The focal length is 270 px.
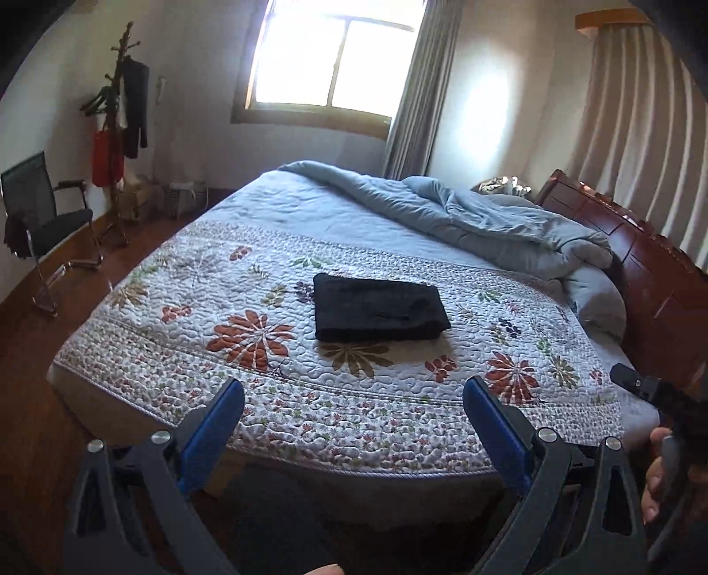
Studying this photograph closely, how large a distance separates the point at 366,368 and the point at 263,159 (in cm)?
222.9

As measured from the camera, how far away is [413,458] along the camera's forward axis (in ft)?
1.304

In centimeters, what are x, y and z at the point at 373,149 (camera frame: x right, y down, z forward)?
(16.6, -126.6, 201.7)

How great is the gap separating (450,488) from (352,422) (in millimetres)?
231

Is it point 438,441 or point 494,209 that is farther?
point 494,209

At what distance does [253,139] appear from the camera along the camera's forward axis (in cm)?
195.7

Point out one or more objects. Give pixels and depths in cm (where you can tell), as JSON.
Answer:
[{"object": "wooden headboard", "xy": [655, 266]}, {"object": "rumpled blue duvet", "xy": [465, 217], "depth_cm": 117.7}, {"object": "coat stand", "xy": [112, 128]}, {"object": "black pants", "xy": [379, 308], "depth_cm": 63.5}, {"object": "black chair", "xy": [40, 217]}]

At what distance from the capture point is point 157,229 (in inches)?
69.65

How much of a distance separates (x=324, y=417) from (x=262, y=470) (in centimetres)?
14.2

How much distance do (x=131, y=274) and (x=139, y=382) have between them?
0.423 meters

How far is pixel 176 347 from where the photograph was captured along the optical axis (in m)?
0.460

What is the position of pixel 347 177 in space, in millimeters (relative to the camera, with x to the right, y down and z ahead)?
(-38, -714, 1450)

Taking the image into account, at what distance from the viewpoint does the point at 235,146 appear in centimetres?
198.1

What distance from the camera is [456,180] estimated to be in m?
2.079

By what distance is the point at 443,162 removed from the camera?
1.963 m

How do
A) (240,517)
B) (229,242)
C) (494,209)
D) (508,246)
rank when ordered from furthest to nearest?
(494,209) > (508,246) > (229,242) > (240,517)

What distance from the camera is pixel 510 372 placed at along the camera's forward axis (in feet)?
1.902

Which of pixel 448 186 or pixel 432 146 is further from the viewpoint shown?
pixel 448 186
